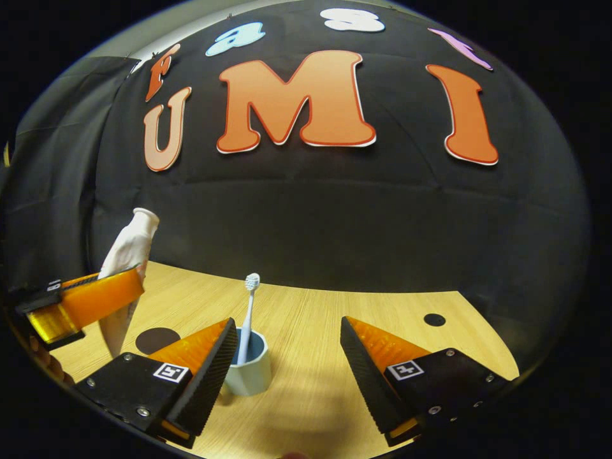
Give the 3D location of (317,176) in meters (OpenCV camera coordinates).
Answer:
(0.026, -0.123, 0.409)

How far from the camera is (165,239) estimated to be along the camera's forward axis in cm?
58.2

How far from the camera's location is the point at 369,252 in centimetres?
44.1

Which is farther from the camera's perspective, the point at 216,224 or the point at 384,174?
the point at 216,224

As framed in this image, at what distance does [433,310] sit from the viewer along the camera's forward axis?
365 millimetres

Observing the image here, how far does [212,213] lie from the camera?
503 millimetres

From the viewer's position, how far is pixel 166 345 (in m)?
0.234

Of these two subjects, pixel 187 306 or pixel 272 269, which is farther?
pixel 272 269

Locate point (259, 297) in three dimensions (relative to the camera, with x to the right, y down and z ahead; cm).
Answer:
(-11.1, 18.7, 46.1)

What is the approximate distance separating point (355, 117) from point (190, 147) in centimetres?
43.0

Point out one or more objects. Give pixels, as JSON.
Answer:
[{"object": "toothpaste", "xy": [127, 255]}]

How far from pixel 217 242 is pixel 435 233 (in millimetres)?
554

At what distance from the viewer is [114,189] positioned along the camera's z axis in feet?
1.937

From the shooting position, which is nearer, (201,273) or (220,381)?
(220,381)

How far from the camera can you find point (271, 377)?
0.216 metres

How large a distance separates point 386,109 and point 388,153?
0.350 ft

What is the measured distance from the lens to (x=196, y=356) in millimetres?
78

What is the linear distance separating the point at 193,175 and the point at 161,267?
398 mm
